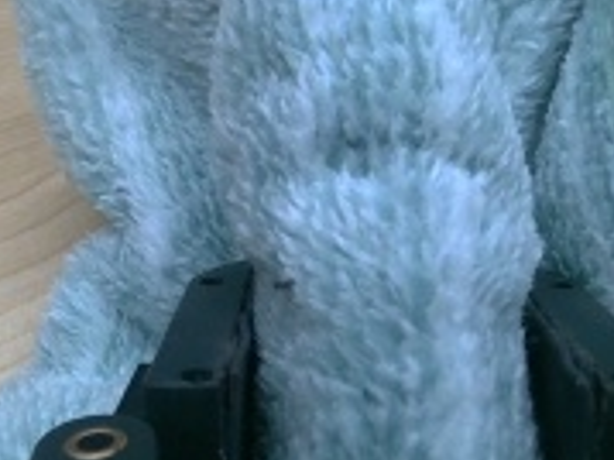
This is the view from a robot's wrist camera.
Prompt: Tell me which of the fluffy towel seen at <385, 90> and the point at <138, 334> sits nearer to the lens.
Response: fluffy towel seen at <385, 90>

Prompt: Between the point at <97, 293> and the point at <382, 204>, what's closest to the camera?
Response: point at <382, 204>

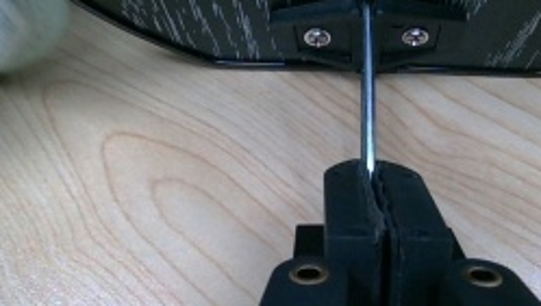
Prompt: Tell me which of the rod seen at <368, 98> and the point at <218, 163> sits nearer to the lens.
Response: rod seen at <368, 98>

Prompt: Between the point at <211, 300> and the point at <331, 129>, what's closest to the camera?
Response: point at <211, 300>

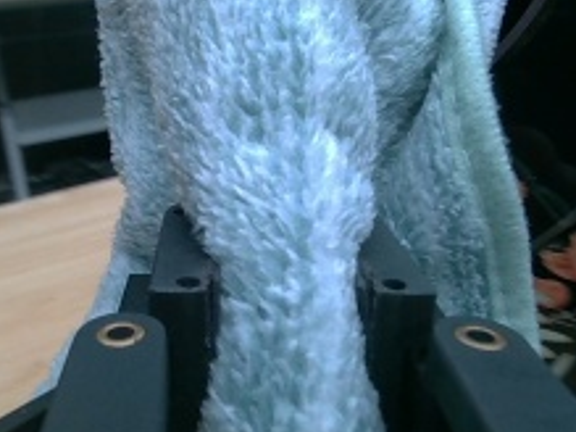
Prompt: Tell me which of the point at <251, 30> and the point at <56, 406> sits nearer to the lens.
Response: point at <56, 406>

